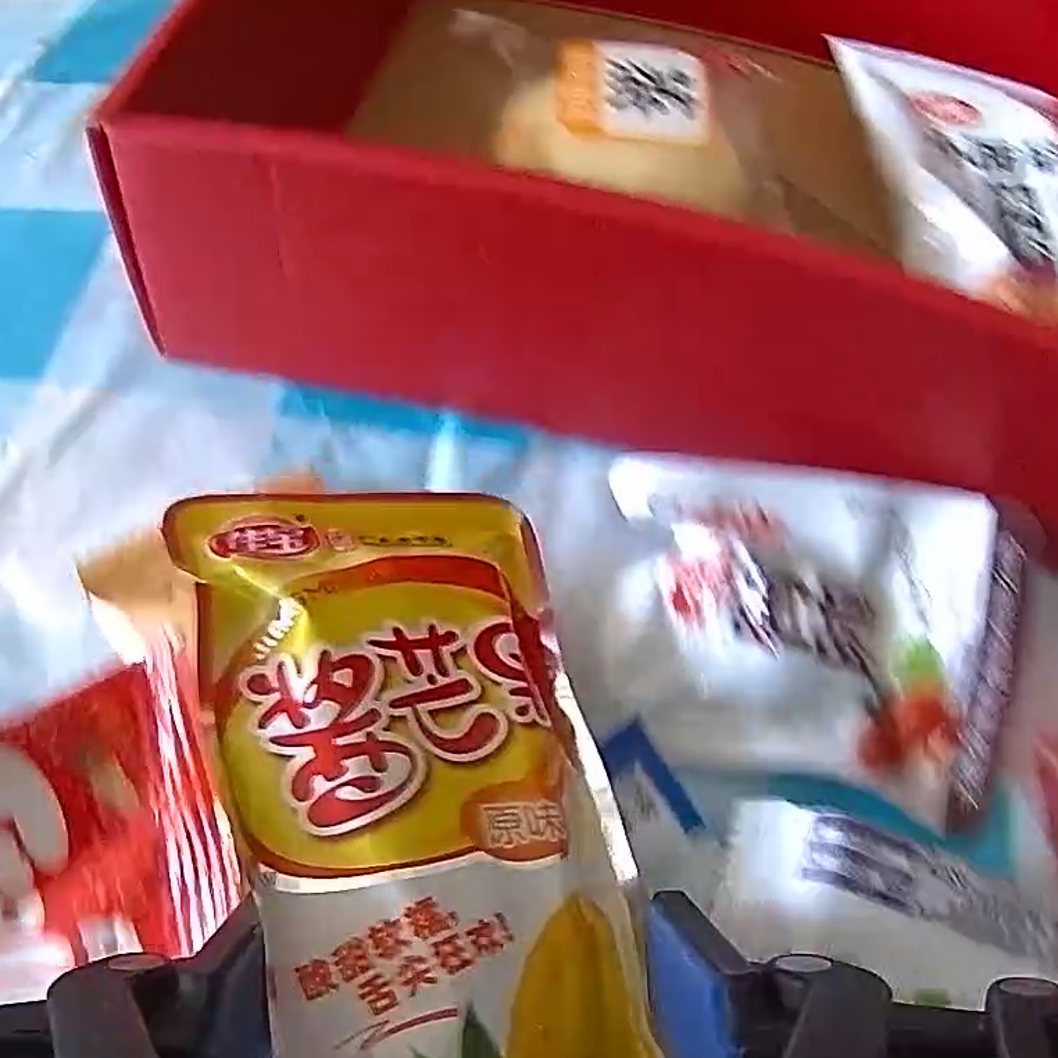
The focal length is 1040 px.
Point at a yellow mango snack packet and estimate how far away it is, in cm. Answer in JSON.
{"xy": [421, 807], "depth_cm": 14.3}
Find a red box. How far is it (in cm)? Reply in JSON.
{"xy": [289, 249], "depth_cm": 17.4}
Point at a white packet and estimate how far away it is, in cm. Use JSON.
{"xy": [976, 161], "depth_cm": 22.4}
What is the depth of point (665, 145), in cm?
18.9
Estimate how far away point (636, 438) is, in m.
0.204
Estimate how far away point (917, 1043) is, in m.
0.090
